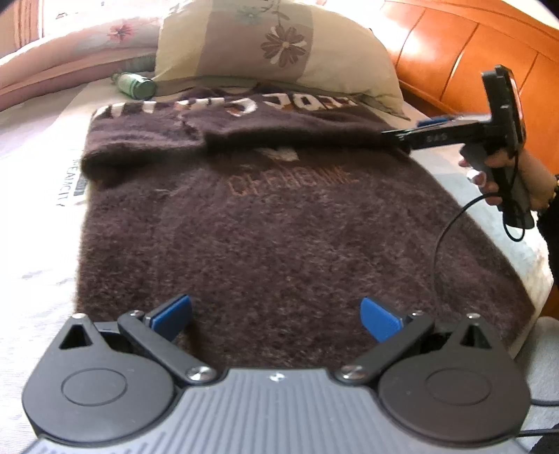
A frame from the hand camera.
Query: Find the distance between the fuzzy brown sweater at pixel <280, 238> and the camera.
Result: 20cm.
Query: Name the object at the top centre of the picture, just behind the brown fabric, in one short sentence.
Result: It is a cream pillow with a flower pattern.
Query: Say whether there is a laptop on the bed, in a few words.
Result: No, there isn't.
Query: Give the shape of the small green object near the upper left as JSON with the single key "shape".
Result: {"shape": "cylinder"}
